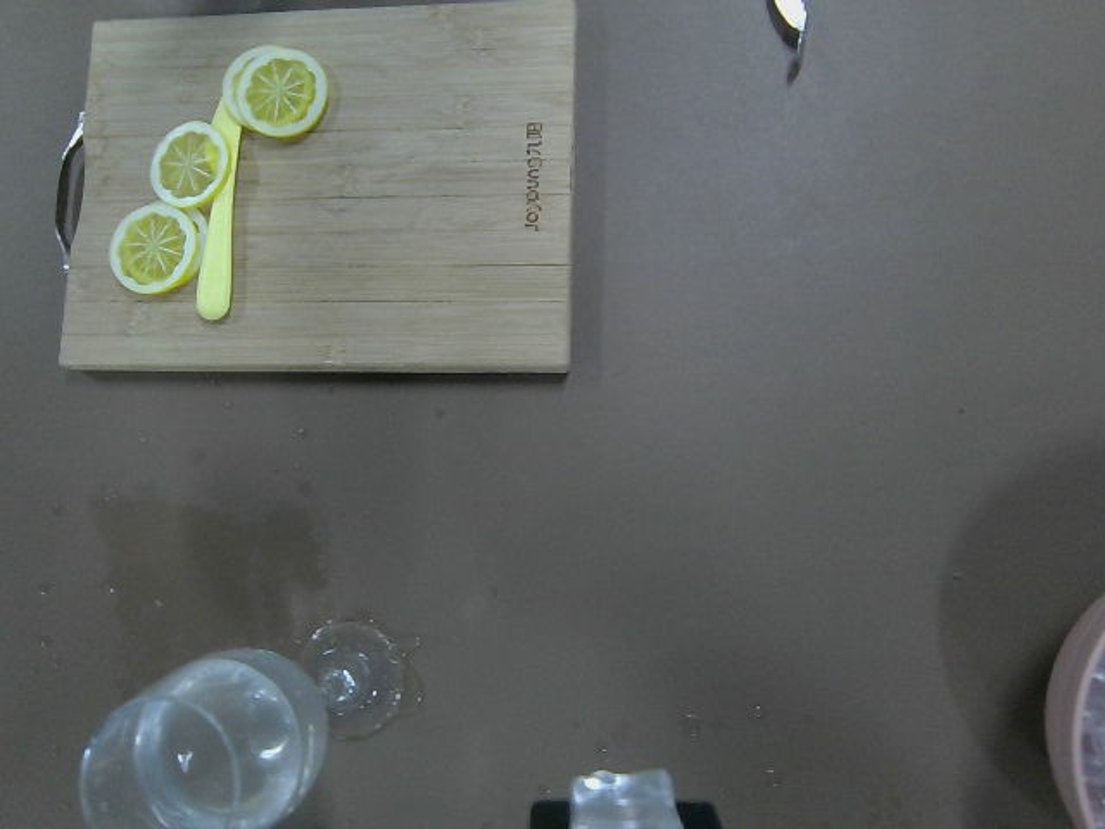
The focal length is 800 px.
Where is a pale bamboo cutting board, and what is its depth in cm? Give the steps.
Pixel: (392, 254)
Edge pixels: (84, 183), (569, 186)
Size in the image = √((569 - 84)² + (186 - 183)²) = 485 px
Real size ≈ 32.4 cm
Distance from the camera = focal length · real size / size in the image = 800 · 32.4 / 485 = 53.4 cm
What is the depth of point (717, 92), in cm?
50.4
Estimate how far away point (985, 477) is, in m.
0.456
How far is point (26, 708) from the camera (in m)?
0.502
